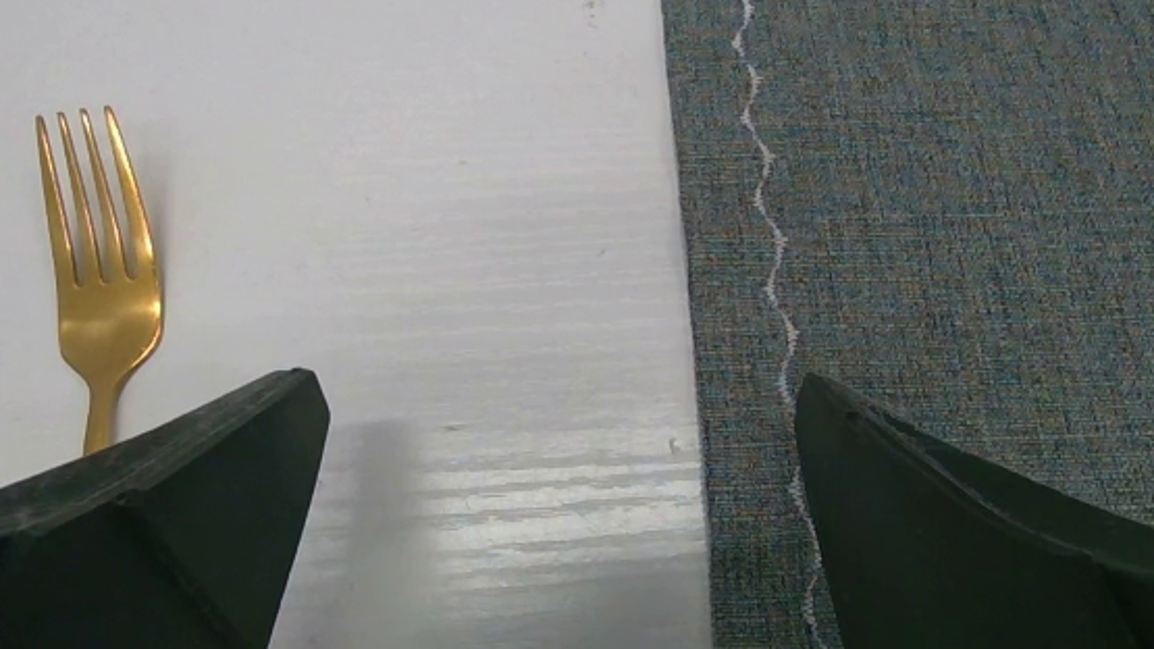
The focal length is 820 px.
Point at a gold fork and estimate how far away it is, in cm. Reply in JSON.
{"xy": [111, 304], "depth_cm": 18.6}
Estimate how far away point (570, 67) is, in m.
0.206
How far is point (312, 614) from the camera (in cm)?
16.4
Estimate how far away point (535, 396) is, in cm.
17.8
